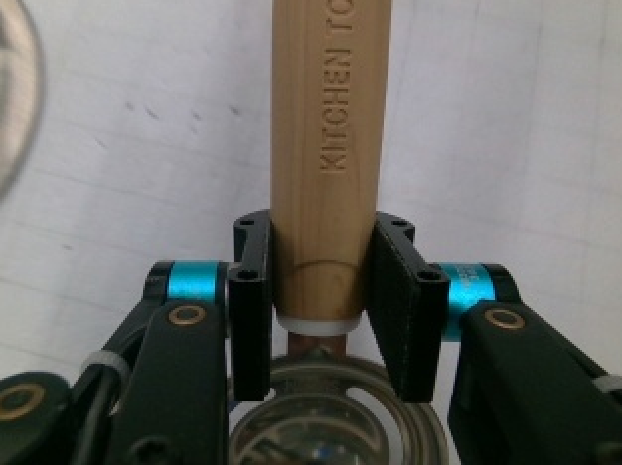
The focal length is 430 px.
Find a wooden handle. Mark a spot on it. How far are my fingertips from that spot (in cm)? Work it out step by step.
Where the fingertips would meet: at (315, 255), depth ≈ 11.4 cm
Wooden handle: at (328, 20), depth ≈ 8.4 cm
Ahead = object depth - fingertip depth = 8.4 - 11.4 = -3.0 cm
Right of the fingertips ≈ 0.0 cm
Down from the fingertips ≈ -4.7 cm
Total distance = sqrt(ahead^2 + right^2 + down^2) = sqrt((-3.0)^2 + 0.0^2 + (-4.7)^2) = 5.6 cm
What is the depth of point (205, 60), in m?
0.16
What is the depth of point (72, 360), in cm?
13.8
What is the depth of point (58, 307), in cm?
14.1
